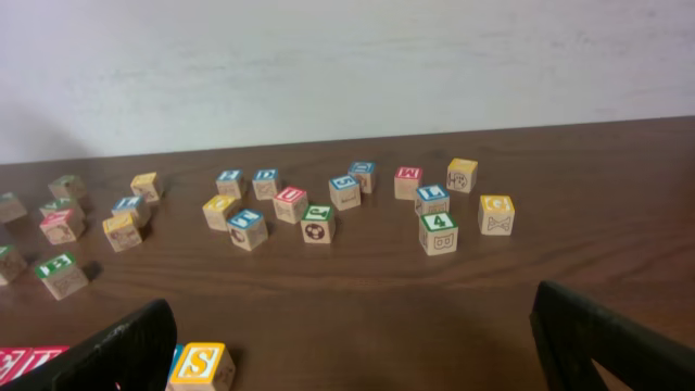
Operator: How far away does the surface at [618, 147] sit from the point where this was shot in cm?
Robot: 50.8 cm
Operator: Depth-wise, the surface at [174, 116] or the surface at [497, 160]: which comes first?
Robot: the surface at [497, 160]
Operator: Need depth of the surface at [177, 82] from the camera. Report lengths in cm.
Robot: 59.1 cm
